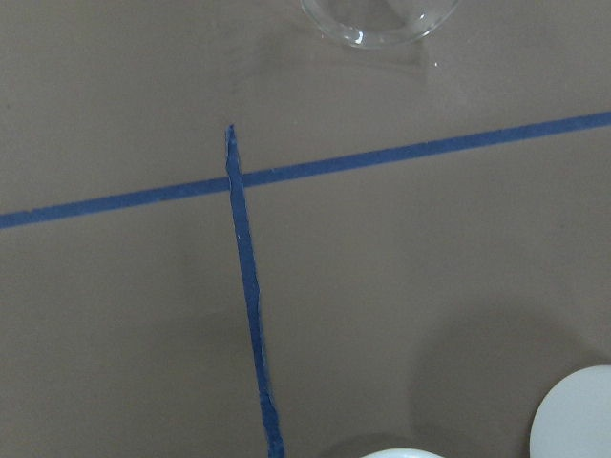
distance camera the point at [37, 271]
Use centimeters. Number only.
27.8
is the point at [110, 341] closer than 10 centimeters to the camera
No
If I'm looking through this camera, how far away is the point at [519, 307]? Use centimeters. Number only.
27.4
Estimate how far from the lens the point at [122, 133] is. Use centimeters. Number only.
29.3
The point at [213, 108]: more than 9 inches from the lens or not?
Yes
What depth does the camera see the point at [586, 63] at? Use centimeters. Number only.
30.3
